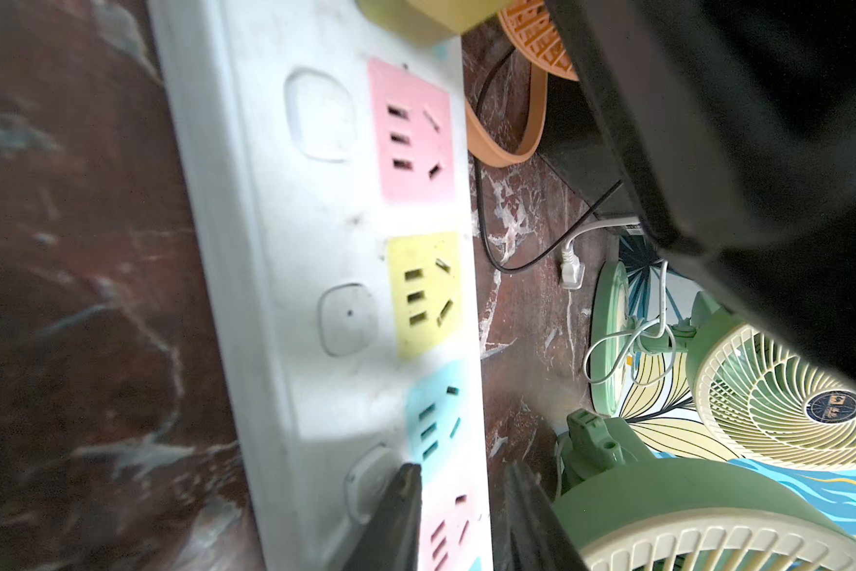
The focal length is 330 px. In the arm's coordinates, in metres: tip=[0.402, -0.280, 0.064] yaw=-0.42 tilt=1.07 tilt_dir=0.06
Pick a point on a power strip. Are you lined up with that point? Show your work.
Power strip: pixel (318, 116)
Spot straight below the gripper: (420, 459)
Gap right in the picture ~ -0.034 m
Gap up in the picture ~ 0.087 m
Picture right, in the arm's axes = (cos(yaw), sin(yaw)) = (cos(-0.42), sin(-0.42)) = (0.913, -0.408)
Picture up, in the arm's axes = (-sin(yaw), cos(yaw)) = (0.408, 0.913)
Move = gap right * picture right + gap up * picture up = -0.034 * (0.913, -0.408) + 0.087 * (0.408, 0.913) = (0.004, 0.093) m
New position = tip + move = (0.402, -0.280) + (0.004, 0.093) = (0.406, -0.187) m
Distance to move = sqrt(0.004**2 + 0.093**2) = 0.093 m
Lined up (within 0.02 m)? 0.093 >= 0.02, so no
